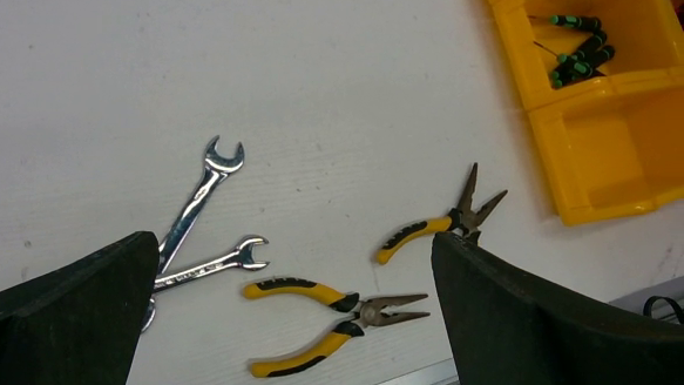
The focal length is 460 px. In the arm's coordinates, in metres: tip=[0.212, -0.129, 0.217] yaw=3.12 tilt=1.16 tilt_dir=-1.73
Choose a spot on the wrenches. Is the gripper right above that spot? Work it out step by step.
Wrenches: pixel (205, 197)
Spot straight below the gripper: (218, 279)
Offset right in the image ≈ -0.012 m
Offset up in the image ≈ 0.064 m
Image right, in the arm's axes = (cos(yaw), sin(yaw)) = (cos(3.12), sin(3.12)) = (-1.000, 0.022)
Image up, in the arm's axes = (-sin(yaw), cos(yaw)) = (-0.022, -1.000)
Move = offset right · image right + offset up · image up = -0.012 · (-1.000, 0.022) + 0.064 · (-0.022, -1.000) = (0.011, -0.064) m
Goal = tip + move = (0.212, -0.129) + (0.011, -0.064) = (0.223, -0.193) m
Length of the move = √(0.011² + (-0.064)²) = 0.065 m
Lined up (within 0.02 m)? 0.065 ≥ 0.02, so no
